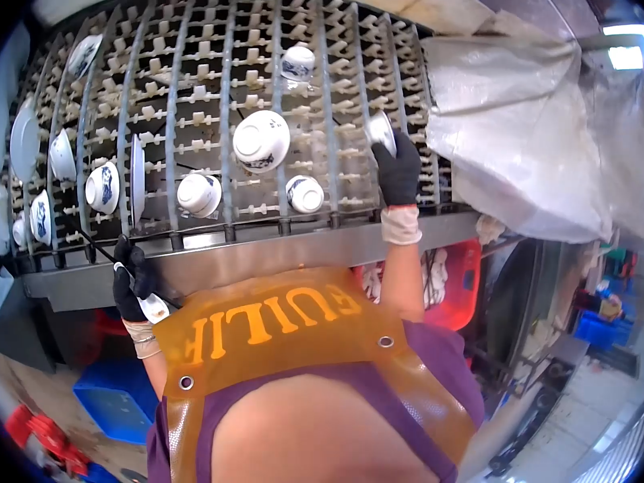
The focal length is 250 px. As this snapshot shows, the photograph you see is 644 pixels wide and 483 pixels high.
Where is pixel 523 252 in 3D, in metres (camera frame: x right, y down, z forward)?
(1.352, 0.076, 1.258)

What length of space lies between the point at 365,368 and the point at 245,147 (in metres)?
0.368

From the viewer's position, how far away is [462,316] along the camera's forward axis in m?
0.841

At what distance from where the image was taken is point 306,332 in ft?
0.718

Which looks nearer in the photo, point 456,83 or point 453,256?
point 456,83

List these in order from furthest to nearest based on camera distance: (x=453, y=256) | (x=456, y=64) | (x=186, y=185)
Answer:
(x=453, y=256)
(x=456, y=64)
(x=186, y=185)

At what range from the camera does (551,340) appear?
1.288 meters

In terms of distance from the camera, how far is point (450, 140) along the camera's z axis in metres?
0.529

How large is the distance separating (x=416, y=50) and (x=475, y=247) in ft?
2.318

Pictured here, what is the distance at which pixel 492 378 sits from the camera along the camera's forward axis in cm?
145.8

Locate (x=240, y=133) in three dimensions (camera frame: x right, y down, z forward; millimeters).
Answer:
(-140, -183, 377)

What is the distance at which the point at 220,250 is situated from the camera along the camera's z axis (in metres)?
0.396

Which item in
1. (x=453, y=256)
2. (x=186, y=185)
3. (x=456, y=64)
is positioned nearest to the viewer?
(x=186, y=185)

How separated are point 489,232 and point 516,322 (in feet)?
4.153

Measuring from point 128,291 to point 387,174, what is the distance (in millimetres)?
444

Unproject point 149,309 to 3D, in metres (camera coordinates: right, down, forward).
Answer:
(-0.279, 0.110, 0.318)

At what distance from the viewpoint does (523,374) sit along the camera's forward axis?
1.229 meters

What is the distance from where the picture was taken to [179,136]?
658 millimetres

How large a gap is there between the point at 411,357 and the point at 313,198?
33.0 centimetres

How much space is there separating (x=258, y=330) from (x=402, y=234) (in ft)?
0.861

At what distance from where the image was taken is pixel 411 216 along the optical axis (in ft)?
1.202

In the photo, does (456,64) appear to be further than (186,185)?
Yes
